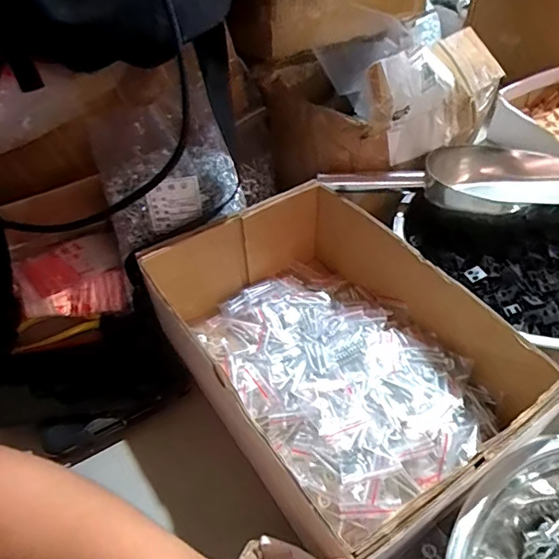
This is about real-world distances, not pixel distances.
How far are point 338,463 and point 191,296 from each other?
0.720 ft

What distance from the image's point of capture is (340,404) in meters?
0.361

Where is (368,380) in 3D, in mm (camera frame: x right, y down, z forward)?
(69, 78, 376)

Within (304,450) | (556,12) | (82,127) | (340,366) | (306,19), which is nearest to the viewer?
(304,450)

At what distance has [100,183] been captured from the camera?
18.19 inches

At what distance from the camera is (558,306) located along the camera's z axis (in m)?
0.403

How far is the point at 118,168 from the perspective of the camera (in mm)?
449

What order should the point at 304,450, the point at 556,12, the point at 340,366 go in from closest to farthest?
the point at 304,450, the point at 340,366, the point at 556,12

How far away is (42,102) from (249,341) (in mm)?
256

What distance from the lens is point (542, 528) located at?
337mm

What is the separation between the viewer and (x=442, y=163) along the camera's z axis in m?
0.528

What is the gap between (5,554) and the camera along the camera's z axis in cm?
27.6

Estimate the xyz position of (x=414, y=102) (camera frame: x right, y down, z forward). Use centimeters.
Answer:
(12.7, -16.6, 46.0)

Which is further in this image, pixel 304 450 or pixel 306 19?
pixel 306 19

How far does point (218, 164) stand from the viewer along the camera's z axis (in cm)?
46.9

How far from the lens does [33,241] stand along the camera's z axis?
465 millimetres

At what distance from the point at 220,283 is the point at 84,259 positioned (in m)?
0.133

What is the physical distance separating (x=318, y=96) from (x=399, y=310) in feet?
0.973

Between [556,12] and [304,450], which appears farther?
[556,12]

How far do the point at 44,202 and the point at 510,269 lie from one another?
1.370 ft

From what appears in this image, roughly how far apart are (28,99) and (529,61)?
729 millimetres

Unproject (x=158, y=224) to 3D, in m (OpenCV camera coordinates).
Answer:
(-0.106, -0.048, 0.436)
